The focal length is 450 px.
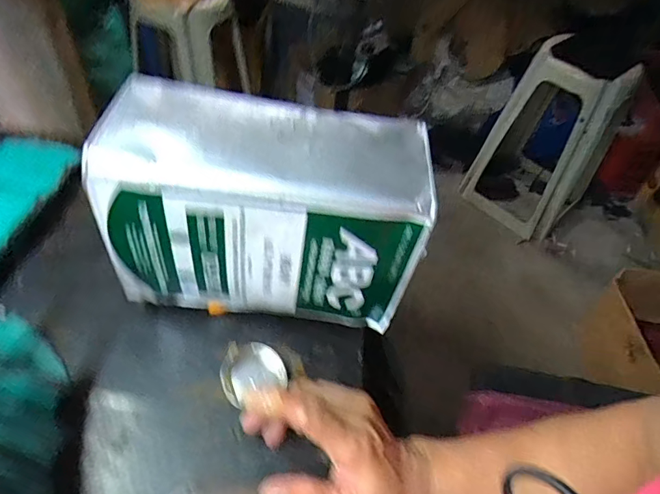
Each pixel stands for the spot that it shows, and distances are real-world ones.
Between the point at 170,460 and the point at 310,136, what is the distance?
0.832 feet

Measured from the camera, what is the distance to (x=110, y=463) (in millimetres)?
320

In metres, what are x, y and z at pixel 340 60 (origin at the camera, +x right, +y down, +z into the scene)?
(0.032, -0.565, 1.364)

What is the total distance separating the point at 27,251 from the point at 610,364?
3.791 feet

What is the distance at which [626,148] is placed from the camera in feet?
4.64

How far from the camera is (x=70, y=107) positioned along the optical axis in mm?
1204

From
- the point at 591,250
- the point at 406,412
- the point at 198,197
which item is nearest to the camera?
the point at 198,197

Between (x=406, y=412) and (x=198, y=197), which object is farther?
(x=406, y=412)

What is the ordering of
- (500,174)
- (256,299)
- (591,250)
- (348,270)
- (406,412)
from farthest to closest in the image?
(500,174) → (591,250) → (406,412) → (256,299) → (348,270)

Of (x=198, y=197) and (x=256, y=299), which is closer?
(x=198, y=197)

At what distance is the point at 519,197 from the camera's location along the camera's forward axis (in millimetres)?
1543

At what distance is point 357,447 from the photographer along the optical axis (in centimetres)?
29.2

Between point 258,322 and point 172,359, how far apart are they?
3.02 inches

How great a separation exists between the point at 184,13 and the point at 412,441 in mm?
1277

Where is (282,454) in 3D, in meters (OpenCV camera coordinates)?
(-0.035, 0.154, 0.334)

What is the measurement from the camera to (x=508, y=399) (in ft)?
1.80

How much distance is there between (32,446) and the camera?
0.972 feet

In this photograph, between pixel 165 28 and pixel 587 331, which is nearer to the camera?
pixel 587 331

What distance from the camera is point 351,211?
294 mm

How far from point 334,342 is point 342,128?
0.19 m

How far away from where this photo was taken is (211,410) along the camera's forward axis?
0.36 meters

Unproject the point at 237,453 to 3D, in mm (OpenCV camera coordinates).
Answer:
(-68, 153, 334)

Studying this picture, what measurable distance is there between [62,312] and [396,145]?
12.59 inches
